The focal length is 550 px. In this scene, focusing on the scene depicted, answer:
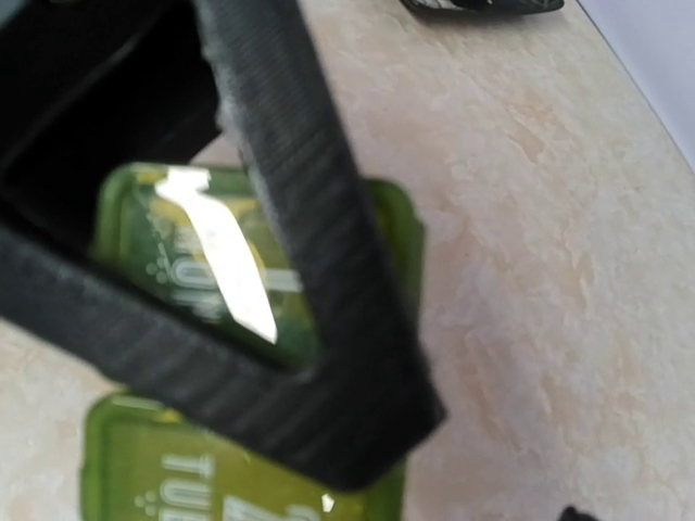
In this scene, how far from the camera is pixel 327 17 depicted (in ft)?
1.380

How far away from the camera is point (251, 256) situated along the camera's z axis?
0.064 meters

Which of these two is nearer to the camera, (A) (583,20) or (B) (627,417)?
(B) (627,417)

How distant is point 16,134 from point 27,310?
2.3 centimetres

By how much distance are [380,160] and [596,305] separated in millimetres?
181

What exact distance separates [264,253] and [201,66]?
0.158 ft

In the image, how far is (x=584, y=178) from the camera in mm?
422

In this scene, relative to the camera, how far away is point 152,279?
0.210 ft

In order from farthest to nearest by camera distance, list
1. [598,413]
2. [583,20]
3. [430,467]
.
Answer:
1. [583,20]
2. [598,413]
3. [430,467]

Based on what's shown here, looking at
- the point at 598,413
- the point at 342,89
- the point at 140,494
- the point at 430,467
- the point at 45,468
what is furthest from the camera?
the point at 342,89

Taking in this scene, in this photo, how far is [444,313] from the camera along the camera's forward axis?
328mm

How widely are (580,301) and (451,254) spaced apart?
101 mm

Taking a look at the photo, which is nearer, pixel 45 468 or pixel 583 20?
pixel 45 468

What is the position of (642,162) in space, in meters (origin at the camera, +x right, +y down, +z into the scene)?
(0.270, -0.089, 0.458)

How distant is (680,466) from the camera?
0.326m

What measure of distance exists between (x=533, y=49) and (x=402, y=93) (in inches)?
6.84

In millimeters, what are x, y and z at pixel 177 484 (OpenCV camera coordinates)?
(-20, 27, 62)

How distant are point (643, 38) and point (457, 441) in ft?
1.601

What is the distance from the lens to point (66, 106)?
0.064 meters

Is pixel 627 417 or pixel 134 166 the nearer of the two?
pixel 134 166

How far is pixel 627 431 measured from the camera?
1.072ft

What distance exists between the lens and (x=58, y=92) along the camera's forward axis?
6.0cm

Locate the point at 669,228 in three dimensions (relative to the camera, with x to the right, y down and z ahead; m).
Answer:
(0.278, -0.027, 0.429)
